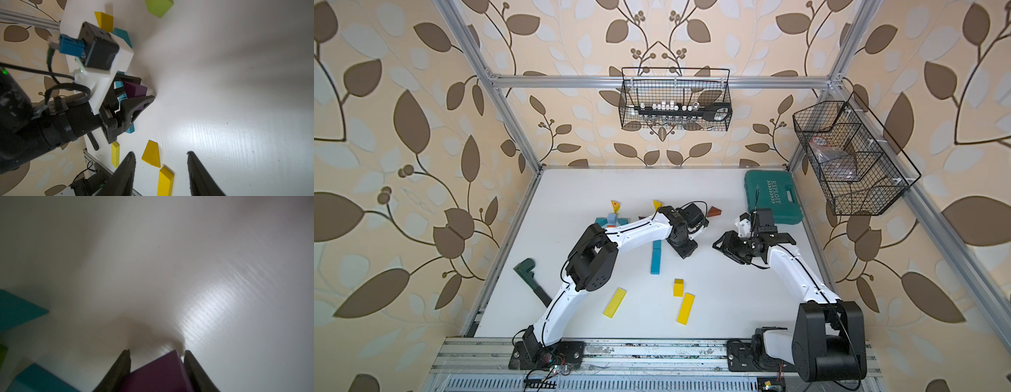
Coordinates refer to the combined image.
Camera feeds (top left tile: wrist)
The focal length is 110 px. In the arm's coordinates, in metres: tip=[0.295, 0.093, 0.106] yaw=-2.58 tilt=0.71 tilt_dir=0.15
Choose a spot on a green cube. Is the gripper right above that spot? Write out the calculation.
Green cube: pixel (159, 6)
Where the gripper would land: (200, 119)
Gap right in the picture ≈ -0.069 m
Gap up in the picture ≈ 0.160 m
Picture right, in the arm's axes = (cos(yaw), sin(yaw)) = (cos(-2.58), sin(-2.58)) = (-0.846, -0.533)
Picture up, in the arm's axes = (-sin(yaw), cos(yaw)) = (0.533, -0.846)
Move = gap right × picture right + gap up × picture up = -0.069 × (-0.846, -0.533) + 0.160 × (0.533, -0.846) = (0.144, -0.099) m
New position = tip + move = (0.295, 0.093) + (0.144, -0.099) = (0.439, -0.006) m
Distance to move = √(0.144² + (-0.099)²) = 0.175 m
Lined up (within 0.02 m)? 0.175 ≥ 0.02, so no
